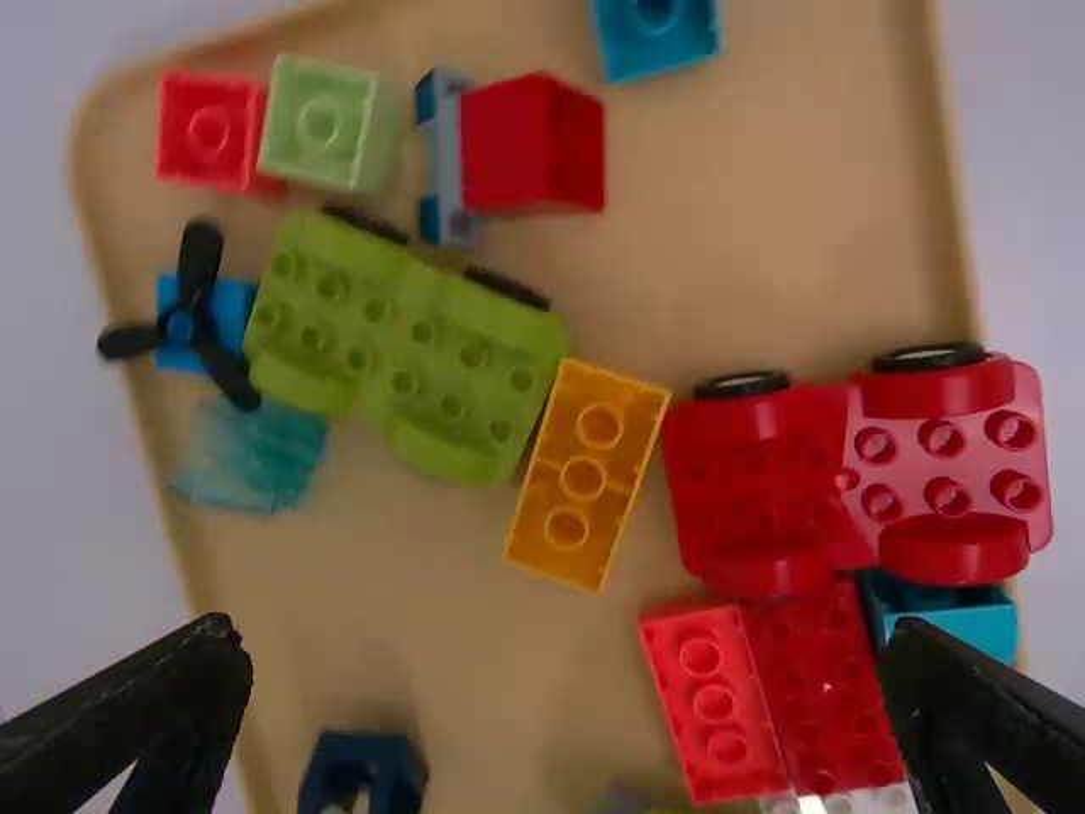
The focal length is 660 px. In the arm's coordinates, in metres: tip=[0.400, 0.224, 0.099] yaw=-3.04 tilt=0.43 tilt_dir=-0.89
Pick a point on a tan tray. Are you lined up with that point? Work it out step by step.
Tan tray: pixel (426, 585)
Spot straight below the gripper: (651, 483)
Error right in the picture ≈ -0.080 m
Error up in the picture ≈ -0.041 m
Picture right, in the arm's axes = (cos(yaw), sin(yaw)) = (cos(-3.04), sin(-3.04)) = (-0.995, -0.101)
Picture up, in the arm's axes = (-sin(yaw), cos(yaw)) = (0.101, -0.995)
Move = error right * picture right + error up * picture up = -0.080 * (-0.995, -0.101) + (-0.041) * (0.101, -0.995) = (0.075, 0.049) m
Goal = tip + move = (0.400, 0.224) + (0.075, 0.049) = (0.475, 0.273) m
Length of the move = sqrt(0.075^2 + 0.049^2) = 0.090 m
Lined up (within 0.02 m)? 0.090 >= 0.02, so no
